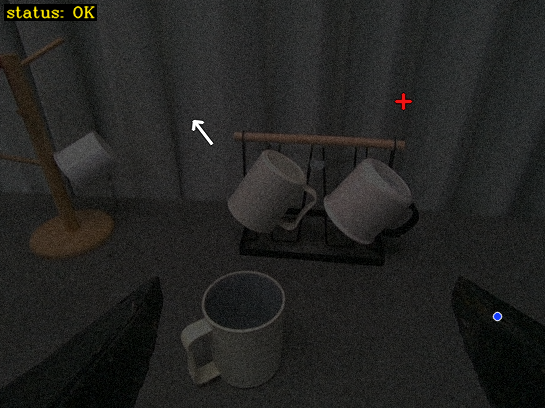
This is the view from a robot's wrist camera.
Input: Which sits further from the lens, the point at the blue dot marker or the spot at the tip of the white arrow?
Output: The spot at the tip of the white arrow
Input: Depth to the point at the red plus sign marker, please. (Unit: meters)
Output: Approx. 0.618 m
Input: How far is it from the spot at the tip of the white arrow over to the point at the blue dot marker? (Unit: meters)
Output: Approx. 0.616 m
